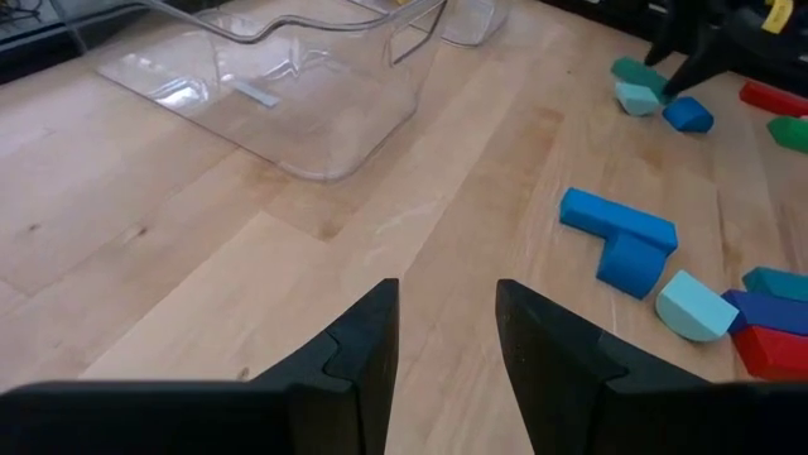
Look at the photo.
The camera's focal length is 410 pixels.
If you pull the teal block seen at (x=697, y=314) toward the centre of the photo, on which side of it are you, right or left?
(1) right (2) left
2
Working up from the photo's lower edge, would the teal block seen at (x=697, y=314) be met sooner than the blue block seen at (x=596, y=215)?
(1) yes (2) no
1
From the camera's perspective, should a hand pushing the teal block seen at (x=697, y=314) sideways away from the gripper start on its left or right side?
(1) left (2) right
1
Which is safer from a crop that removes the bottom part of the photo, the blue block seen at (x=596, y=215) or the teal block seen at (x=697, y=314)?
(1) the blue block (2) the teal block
1
